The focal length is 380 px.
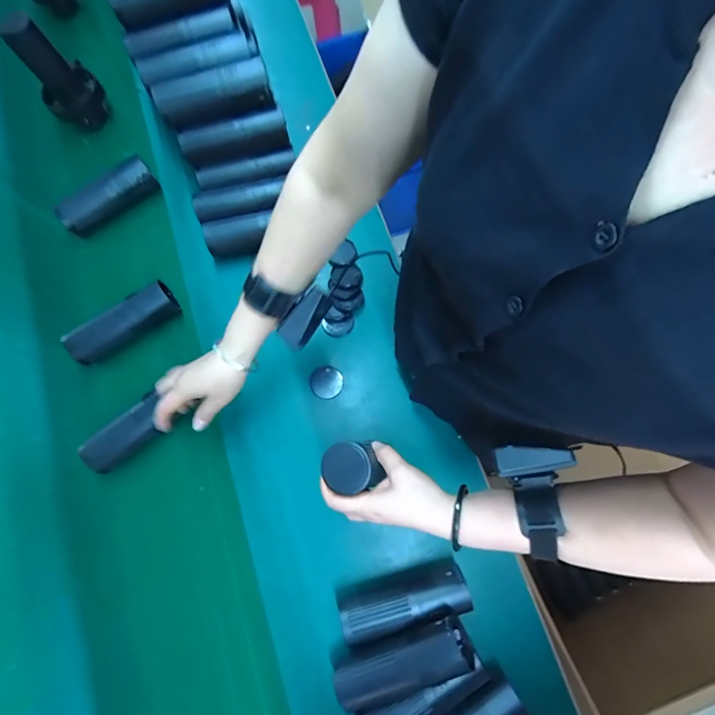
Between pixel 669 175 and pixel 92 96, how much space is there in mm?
913

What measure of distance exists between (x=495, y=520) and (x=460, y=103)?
326 millimetres

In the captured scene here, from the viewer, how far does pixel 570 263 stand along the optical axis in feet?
0.615

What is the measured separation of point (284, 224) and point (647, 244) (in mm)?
314

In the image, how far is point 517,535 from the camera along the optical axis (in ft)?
1.093

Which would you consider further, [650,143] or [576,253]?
[576,253]

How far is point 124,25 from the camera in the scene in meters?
0.558

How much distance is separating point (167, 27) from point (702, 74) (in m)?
0.705

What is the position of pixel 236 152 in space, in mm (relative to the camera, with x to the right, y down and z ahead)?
(-194, -328, 603)

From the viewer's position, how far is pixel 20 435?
1.459m

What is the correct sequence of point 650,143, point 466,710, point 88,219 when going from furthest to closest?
1. point 88,219
2. point 466,710
3. point 650,143

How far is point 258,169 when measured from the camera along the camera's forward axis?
2.029 ft

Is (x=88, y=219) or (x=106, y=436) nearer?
(x=106, y=436)

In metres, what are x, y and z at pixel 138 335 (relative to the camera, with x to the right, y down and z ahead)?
(-0.341, -0.035, 0.589)

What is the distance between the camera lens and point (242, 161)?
613 mm

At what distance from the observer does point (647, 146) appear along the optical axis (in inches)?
6.12

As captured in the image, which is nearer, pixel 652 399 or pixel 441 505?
pixel 652 399

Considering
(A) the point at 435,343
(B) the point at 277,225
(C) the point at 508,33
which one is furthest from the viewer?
(B) the point at 277,225

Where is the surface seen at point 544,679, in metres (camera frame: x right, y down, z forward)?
(0.282, 0.485, 0.568)

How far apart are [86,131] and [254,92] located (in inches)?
16.11

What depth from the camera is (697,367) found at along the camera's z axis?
16.5cm

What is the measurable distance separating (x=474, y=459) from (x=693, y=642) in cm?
76.0

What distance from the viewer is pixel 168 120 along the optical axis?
1.861 ft
